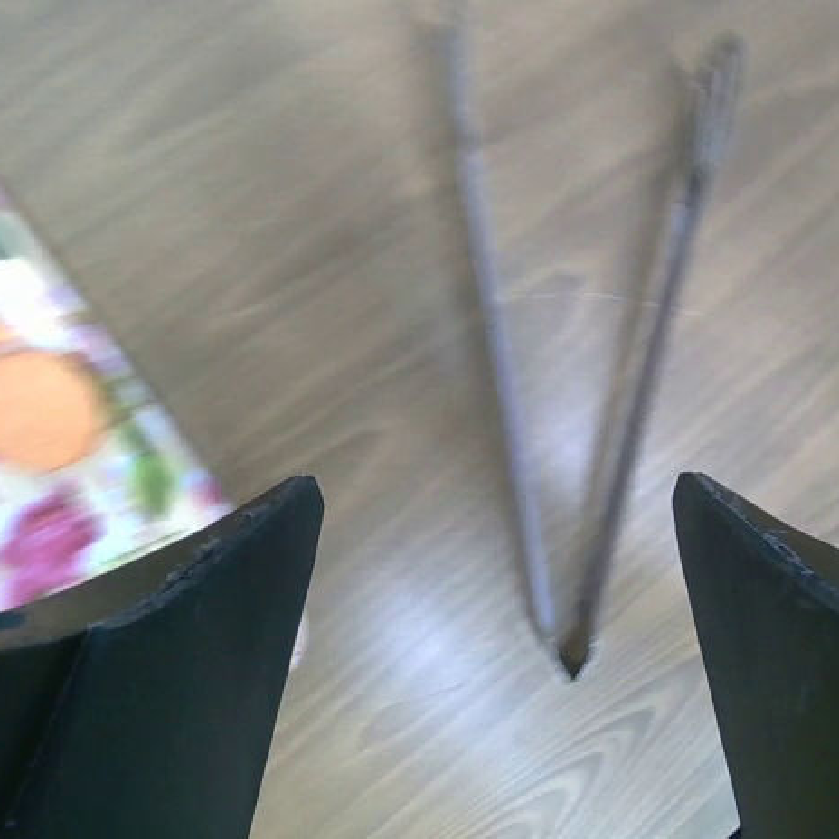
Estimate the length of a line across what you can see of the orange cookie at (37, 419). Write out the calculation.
True span ≈ 4.3 cm
Edges: (37, 351), (37, 471)
Apparent span = 471 − 351 = 120 px
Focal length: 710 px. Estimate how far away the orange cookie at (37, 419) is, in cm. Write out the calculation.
Depth = focal length × true span / apparent span = 710 × 4.3 / 120 = 25.4 cm
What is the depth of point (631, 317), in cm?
31.2
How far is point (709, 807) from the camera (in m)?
0.32
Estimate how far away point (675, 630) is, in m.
0.32
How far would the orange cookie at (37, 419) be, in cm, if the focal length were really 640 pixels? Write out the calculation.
Depth = focal length × true span / apparent span = 640 × 4.3 / 120 = 22.9 cm
